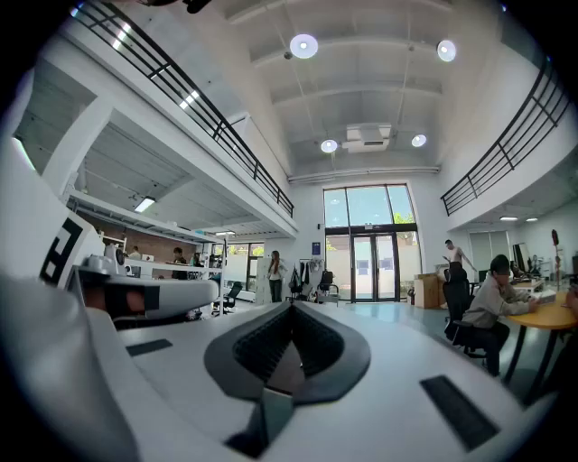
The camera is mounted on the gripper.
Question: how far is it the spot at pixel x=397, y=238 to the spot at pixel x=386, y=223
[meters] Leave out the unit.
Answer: 0.70

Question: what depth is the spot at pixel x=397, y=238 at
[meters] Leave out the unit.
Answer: 4.28

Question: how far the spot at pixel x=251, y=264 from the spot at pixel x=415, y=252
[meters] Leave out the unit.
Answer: 6.65

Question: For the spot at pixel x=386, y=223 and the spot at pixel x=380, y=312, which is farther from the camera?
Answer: spot at pixel x=386, y=223

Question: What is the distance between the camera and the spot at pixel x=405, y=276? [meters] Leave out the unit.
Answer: 3.87

